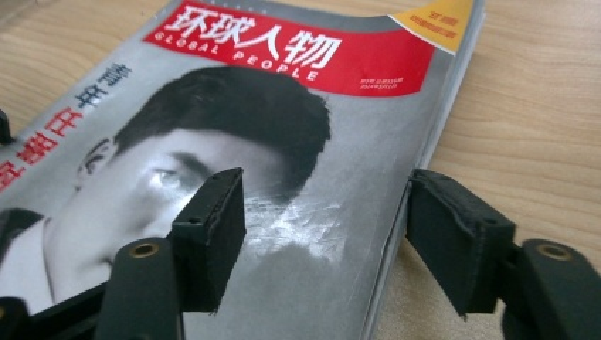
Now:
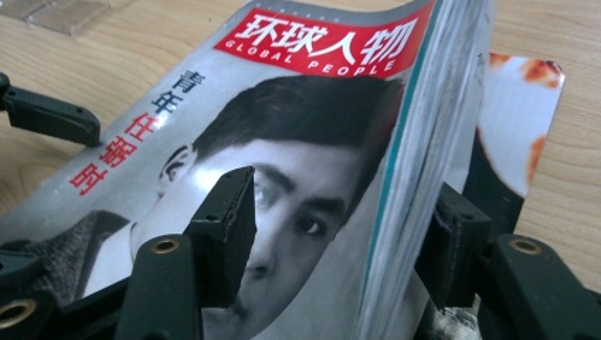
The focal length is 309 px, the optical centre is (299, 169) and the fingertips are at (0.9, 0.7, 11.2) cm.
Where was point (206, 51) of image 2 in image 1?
[135, 44]
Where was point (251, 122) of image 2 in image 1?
[174, 112]
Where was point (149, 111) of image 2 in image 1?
[72, 105]
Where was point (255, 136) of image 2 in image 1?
[177, 126]
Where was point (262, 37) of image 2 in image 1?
[192, 29]
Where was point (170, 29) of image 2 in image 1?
[101, 23]
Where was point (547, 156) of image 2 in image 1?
[449, 130]
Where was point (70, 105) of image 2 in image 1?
out of view
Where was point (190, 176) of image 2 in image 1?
[111, 168]
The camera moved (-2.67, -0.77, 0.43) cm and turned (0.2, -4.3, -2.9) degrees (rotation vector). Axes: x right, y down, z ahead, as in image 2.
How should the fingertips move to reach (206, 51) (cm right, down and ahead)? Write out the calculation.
In image 1: (135, 44)
Lens distortion: small
With the camera's turn undone = (135, 44) rotated by (-0.2, 4.3, 2.9) degrees = (170, 42)
Parallax in x = 170 − 206 = -36 px
Pixels from centre = 170 − 299 = -129 px
Depth = (focal length × move right − pixels from centre × move ahead) / parallax = (309 × (-2.67) − (-129) × 0.43) / (-36) = (-825.03 − (-55.47)) / (-36) = -769.56 / (-36) = 21.4 cm
Right of the camera = (x − centre x) × depth / focal length = (206 − 299) × 21.4 / 309 = -6.4 cm
Down from the camera = (y − centre y) × depth / focal length = (51 − 169) × 21.4 / 309 = -8.2 cm
From the fingertips = (right, down, depth) − fingertips = (-6.4, -8.2, 21.4) − (0.9, 0.7, 11.2) = (-7.3, -8.9, 10.2) cm
Between the fingers? no
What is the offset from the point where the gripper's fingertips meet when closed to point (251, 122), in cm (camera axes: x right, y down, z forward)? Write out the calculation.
In image 1: (174, 112)
Lens distortion: small
With the camera's turn undone = (174, 112) rotated by (-0.2, 4.3, 2.9) degrees = (203, 109)
Parallax in x = 203 − 251 = -48 px
Pixels from centre = 203 − 299 = -96 px
Depth = (focal length × move right − pixels from centre × move ahead) / parallax = (309 × (-2.67) − (-96) × 0.43) / (-48) = (-825.03 − (-41.28)) / (-48) = -783.75 / (-48) = 16.3 cm
Right of the camera = (x − centre x) × depth / focal length = (251 − 299) × 16.3 / 309 = -2.5 cm
Down from the camera = (y − centre y) × depth / focal length = (122 − 169) × 16.3 / 309 = -2.5 cm
From the fingertips = (right, down, depth) − fingertips = (-2.5, -2.5, 16.3) − (0.9, 0.7, 11.2) = (-3.4, -3.2, 5.1) cm
Between the fingers? no
